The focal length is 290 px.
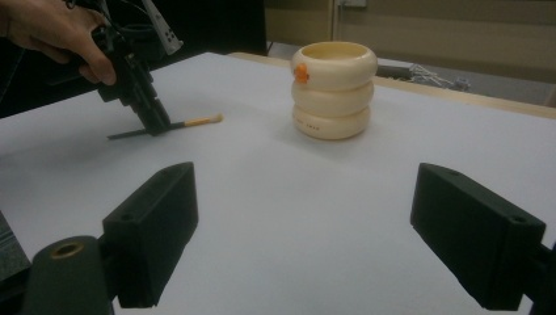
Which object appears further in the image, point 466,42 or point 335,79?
point 466,42

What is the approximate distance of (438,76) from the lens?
219.9 cm

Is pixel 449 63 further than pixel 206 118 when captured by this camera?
Yes

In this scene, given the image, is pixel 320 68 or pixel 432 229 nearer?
pixel 432 229

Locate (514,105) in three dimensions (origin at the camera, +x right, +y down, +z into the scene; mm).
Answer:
(388, -84, 462)

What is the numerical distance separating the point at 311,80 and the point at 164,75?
1.330 ft

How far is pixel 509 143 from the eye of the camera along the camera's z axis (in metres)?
0.338

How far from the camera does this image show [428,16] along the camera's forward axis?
4.895ft

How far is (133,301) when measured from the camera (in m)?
0.069

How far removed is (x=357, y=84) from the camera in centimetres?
32.0

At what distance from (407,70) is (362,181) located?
2.360m

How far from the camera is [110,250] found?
64 mm

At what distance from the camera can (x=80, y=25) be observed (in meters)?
0.314

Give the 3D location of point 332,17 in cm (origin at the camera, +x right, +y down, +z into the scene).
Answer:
(33.8, -85.8, 174.8)

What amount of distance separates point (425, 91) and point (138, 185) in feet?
1.632

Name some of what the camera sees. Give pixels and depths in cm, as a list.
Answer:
- brush (198,121): 41.9 cm

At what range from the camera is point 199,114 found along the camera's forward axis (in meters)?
0.447
